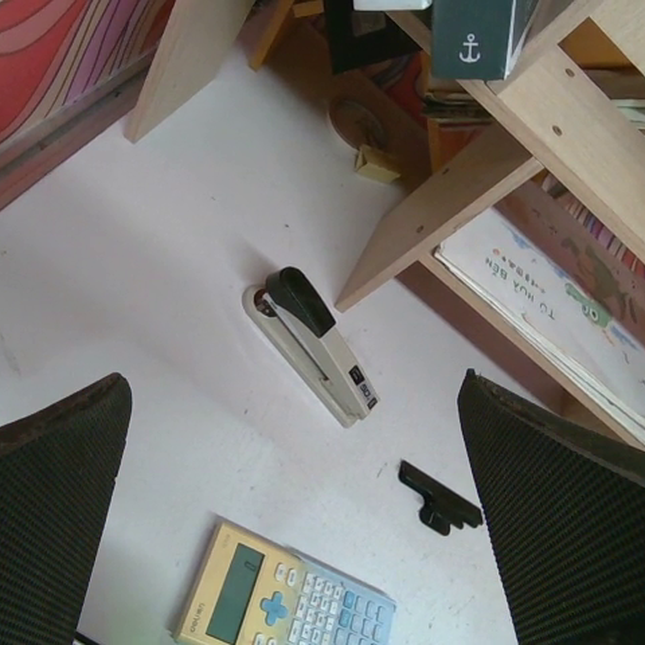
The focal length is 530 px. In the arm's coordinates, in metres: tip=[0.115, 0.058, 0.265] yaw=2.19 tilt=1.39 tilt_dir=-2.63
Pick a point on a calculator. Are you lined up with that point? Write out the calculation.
Calculator: pixel (260, 594)
Where the gripper would land if it went straight down: (99, 506)
Error right in the image ≈ 0.114 m
Error up in the image ≈ -0.053 m
Image right, in the arm's axes = (cos(yaw), sin(yaw)) = (cos(2.19), sin(2.19)) = (-0.580, 0.814)
Image up, in the arm's axes = (-sin(yaw), cos(yaw)) = (-0.814, -0.580)
Move = error right × image right + error up × image up = 0.114 × (-0.580, 0.814) + (-0.053) × (-0.814, -0.580) = (-0.023, 0.124) m
Target = tip + move = (0.115, 0.058) + (-0.023, 0.124) = (0.092, 0.182) m
Length of the move = √((-0.023)² + 0.124²) = 0.126 m
Lined up (within 0.02 m)? 0.126 ≥ 0.02, so no
